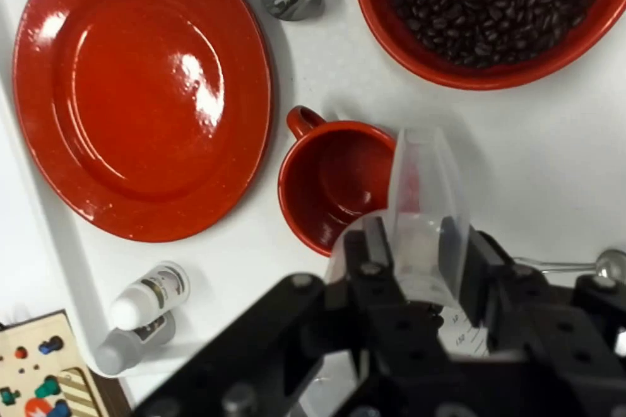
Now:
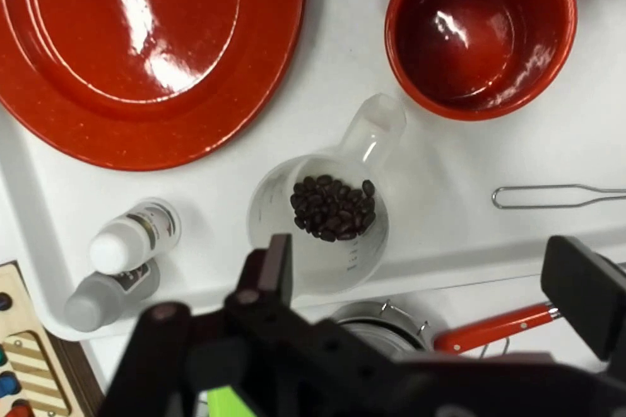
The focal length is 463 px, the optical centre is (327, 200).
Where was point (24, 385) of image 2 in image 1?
[73, 412]
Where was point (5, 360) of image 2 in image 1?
[59, 390]
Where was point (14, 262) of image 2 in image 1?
[63, 311]
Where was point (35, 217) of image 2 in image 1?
[79, 276]
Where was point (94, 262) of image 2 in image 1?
[115, 321]
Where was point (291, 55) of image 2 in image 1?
[264, 151]
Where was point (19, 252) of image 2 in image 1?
[67, 303]
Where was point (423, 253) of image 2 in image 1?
hidden
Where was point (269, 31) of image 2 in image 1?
[247, 131]
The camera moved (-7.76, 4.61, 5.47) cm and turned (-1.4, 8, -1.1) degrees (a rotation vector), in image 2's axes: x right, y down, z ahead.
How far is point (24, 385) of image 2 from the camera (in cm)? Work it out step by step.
Match in image 1: (73, 412)
Lens distortion: small
Without the rotation = (73, 412) rotated by (1.4, -8, 1.1) degrees = (-20, 412)
Disparity in x = -20 - 24 = -44 px
Pixels from centre = -20 - 327 = -347 px
Depth = (focal length * move right - pixels from centre * move ahead) / disparity = (463 * (-7.76) - (-347) * 5.47) / (-44) = (-3592.88 - (-1898.09)) / (-44) = -1694.79 / (-44) = 38.5 cm
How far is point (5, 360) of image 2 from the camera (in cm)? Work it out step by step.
Match in image 1: (59, 390)
Lens distortion: small
Without the rotation = (59, 390) rotated by (1.4, -8, 1.1) degrees = (-36, 389)
Disparity in x = -36 - 5 = -41 px
Pixels from centre = -36 - 327 = -363 px
Depth = (focal length * move right - pixels from centre * move ahead) / disparity = (463 * (-7.76) - (-363) * 5.47) / (-41) = (-3592.88 - (-1985.61)) / (-41) = -1607.27 / (-41) = 39.2 cm
